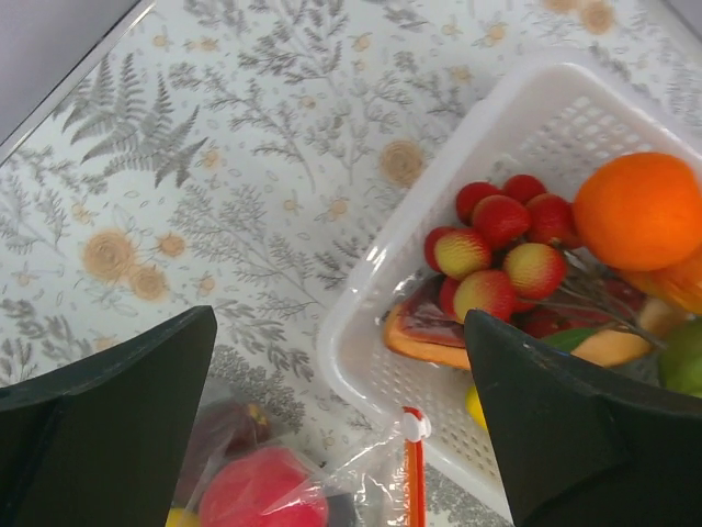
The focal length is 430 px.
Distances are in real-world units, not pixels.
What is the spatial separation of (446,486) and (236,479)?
0.678ft

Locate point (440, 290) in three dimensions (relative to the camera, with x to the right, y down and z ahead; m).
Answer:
(0.078, 0.018, 0.343)

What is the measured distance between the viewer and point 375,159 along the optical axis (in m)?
0.370

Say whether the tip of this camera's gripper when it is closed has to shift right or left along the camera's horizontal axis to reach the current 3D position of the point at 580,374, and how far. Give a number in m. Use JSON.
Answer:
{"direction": "right", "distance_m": 0.051}

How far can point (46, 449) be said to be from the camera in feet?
0.219

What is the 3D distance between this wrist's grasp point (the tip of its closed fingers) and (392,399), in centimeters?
16.2

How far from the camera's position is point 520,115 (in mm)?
294

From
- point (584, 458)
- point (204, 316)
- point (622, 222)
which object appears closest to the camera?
point (584, 458)

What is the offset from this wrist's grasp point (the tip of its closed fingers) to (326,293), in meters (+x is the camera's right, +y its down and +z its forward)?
(-0.013, 0.005, 0.225)

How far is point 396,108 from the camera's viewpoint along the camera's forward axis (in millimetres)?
369

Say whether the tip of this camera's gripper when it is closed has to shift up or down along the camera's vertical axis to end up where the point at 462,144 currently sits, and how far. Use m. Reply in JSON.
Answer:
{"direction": "up", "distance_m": 0.094}

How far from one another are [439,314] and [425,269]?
43mm

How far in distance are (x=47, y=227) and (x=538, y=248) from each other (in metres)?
0.392

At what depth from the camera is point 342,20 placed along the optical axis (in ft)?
1.198

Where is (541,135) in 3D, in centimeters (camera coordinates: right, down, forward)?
(14.8, -9.8, 31.8)

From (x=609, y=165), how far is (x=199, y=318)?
26.7cm

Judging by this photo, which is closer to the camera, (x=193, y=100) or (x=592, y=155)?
(x=592, y=155)

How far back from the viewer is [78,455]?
0.075m

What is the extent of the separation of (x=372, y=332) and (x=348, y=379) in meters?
0.076

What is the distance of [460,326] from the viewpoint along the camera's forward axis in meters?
0.343

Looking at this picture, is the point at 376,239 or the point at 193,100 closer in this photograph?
the point at 376,239

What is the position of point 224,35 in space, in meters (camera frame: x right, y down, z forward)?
(-0.101, -0.198, 0.364)

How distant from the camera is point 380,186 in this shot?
37.1 cm

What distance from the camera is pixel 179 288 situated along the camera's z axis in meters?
0.372

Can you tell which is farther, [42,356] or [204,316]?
[42,356]

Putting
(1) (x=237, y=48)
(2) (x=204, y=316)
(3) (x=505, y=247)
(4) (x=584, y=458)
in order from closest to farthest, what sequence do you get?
(4) (x=584, y=458), (2) (x=204, y=316), (3) (x=505, y=247), (1) (x=237, y=48)

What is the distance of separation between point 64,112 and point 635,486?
44.5 centimetres
